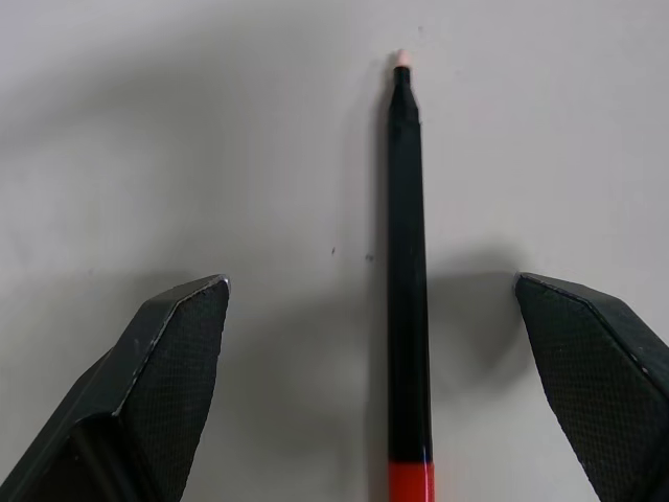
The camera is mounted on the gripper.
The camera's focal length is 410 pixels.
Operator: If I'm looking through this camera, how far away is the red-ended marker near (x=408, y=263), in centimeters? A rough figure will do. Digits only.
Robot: 10
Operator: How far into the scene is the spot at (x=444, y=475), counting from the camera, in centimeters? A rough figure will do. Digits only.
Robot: 9
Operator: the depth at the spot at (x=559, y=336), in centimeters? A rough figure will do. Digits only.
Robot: 8
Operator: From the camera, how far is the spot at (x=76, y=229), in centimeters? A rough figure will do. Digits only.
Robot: 11
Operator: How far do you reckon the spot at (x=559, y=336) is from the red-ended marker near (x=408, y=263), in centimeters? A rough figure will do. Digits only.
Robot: 4
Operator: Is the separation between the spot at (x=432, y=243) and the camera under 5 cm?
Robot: no
